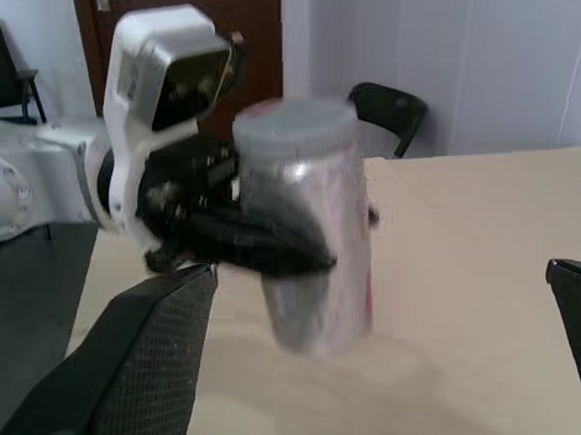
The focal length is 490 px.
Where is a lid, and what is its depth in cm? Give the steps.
Position in the image: (277, 129)
Edge pixels: (233, 129), (356, 129)
Apparent size = 356 - 233 = 123 px
Actual size: about 4.9 cm
Distance from the camera = focal length * actual size / apparent size = 490 * 4.9 / 123 = 19.5 cm
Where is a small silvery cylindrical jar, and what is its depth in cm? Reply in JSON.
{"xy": [302, 168], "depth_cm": 19.1}
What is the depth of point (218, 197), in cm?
23.3
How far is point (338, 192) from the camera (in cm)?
20.0
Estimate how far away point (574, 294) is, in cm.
9.2
